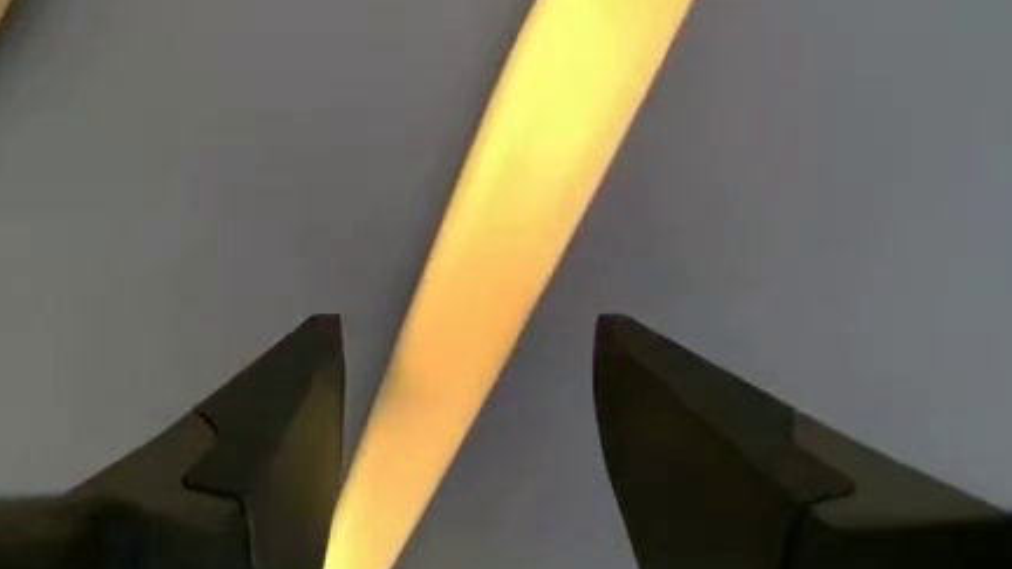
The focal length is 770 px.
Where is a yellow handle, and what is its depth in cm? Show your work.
Location: (535, 207)
Edges: (434, 241), (541, 292)
Apparent size = √((541 - 434)² + (292 - 241)²) = 119 px
Real size ≈ 1.8 cm
Distance from the camera = focal length × real size / apparent size = 770 × 1.8 / 119 = 11.6 cm
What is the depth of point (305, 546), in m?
0.080
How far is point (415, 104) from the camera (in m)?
0.117
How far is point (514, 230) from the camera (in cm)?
11.2
